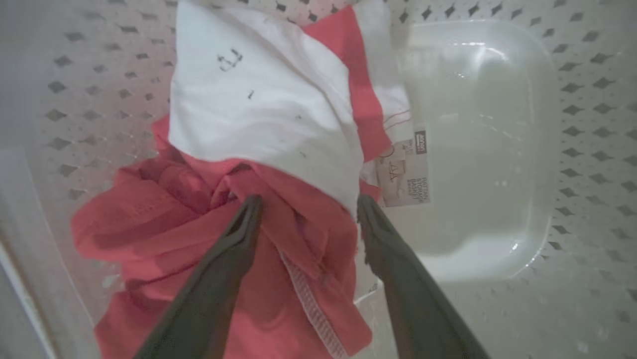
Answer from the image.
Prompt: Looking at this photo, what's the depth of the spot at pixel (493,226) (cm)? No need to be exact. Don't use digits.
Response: seventeen centimetres

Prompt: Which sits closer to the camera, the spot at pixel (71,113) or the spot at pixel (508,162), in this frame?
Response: the spot at pixel (71,113)

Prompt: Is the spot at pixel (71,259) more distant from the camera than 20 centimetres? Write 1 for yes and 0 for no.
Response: 0

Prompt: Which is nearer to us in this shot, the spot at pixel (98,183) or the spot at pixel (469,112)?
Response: the spot at pixel (98,183)

